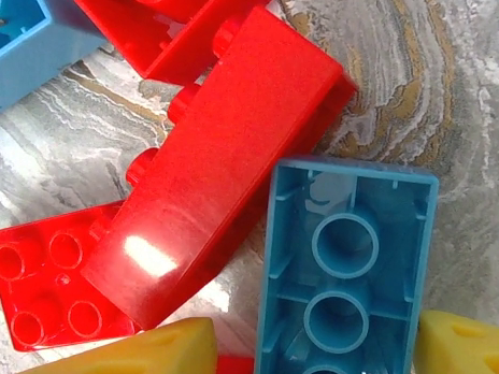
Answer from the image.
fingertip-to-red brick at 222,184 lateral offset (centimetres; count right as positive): -1.7
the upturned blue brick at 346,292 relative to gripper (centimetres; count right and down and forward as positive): (+0.6, -1.6, -0.5)
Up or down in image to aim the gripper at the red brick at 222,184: up
